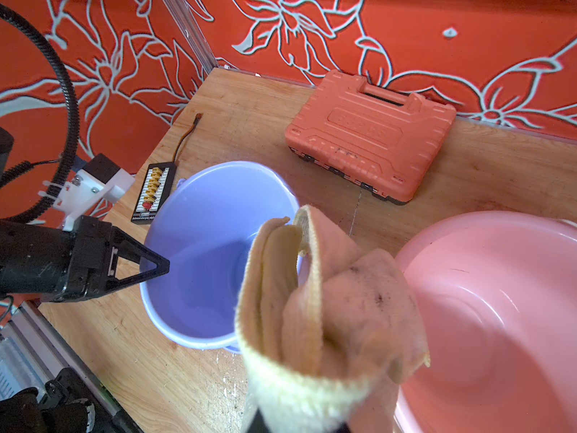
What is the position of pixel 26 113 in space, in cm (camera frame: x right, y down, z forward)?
(-48.9, -18.1, 47.2)

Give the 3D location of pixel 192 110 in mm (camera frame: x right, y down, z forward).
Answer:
(-267, -275, 683)

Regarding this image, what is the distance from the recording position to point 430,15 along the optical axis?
1.238 ft

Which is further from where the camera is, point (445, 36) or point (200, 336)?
point (445, 36)

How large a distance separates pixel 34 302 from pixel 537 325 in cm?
91.2

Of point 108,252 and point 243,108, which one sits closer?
point 108,252

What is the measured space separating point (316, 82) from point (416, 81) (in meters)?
0.242

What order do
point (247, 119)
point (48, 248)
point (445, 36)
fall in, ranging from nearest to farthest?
point (48, 248)
point (445, 36)
point (247, 119)

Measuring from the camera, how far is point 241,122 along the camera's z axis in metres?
0.617

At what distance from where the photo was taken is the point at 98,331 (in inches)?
19.69

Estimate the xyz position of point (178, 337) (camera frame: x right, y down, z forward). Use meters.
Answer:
(-0.115, 0.118, 0.261)

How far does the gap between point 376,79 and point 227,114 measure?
1.227ft

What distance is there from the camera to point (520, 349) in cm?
28.4

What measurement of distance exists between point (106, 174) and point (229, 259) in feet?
0.724

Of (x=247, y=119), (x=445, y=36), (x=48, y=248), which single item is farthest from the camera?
(x=247, y=119)

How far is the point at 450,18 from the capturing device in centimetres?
36.6

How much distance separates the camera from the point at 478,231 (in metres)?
0.227

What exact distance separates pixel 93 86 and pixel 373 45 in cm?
60.4

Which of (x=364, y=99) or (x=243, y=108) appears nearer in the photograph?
(x=364, y=99)

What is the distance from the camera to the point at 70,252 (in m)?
0.234

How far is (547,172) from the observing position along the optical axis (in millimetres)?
386

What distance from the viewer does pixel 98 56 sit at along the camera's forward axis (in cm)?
53.9
